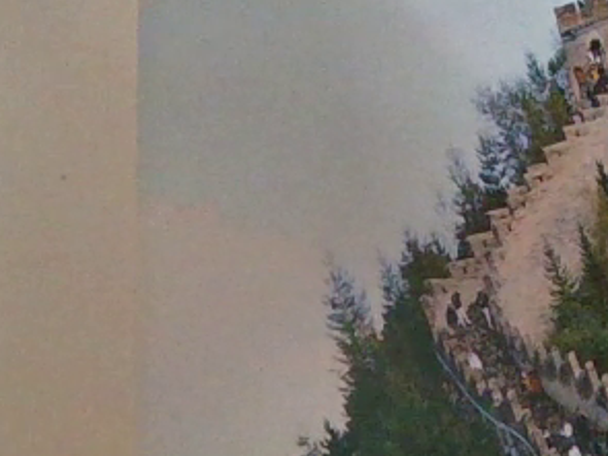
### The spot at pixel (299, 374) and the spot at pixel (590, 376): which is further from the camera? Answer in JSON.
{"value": "spot at pixel (590, 376)"}

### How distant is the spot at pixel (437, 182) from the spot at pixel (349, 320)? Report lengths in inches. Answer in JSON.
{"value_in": 1.2}

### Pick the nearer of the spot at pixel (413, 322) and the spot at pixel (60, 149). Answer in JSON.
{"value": "spot at pixel (60, 149)"}

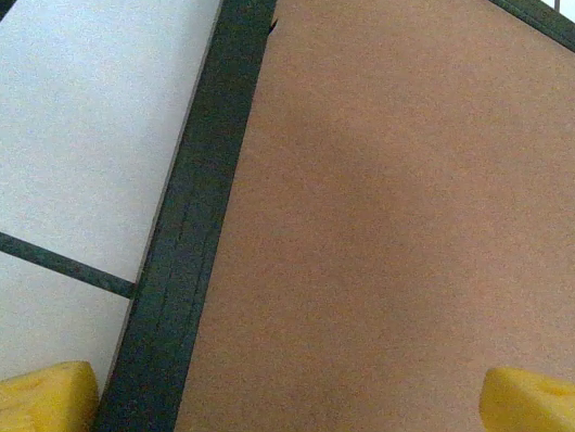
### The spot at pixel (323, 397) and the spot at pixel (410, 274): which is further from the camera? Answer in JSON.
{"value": "spot at pixel (410, 274)"}

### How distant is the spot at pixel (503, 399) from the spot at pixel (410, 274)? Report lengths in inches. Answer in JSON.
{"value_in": 2.6}

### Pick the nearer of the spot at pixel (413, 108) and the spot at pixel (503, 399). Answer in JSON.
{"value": "spot at pixel (503, 399)"}

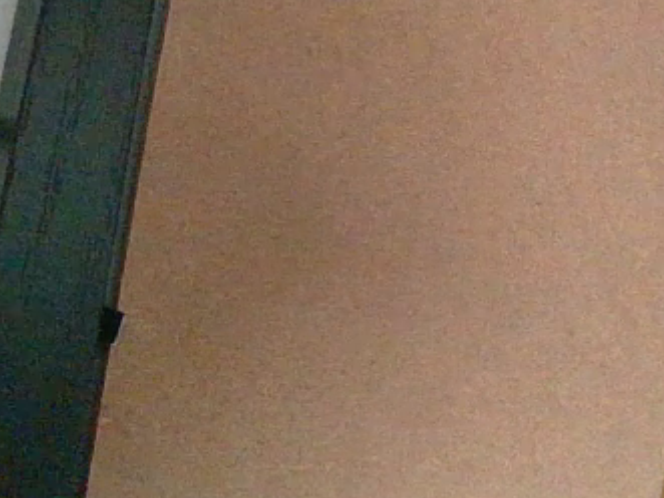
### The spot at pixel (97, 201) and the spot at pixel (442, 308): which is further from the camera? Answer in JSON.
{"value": "spot at pixel (442, 308)"}

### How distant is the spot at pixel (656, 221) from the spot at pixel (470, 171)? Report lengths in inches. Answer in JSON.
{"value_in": 2.4}

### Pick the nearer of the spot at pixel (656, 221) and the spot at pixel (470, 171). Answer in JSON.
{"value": "spot at pixel (470, 171)"}

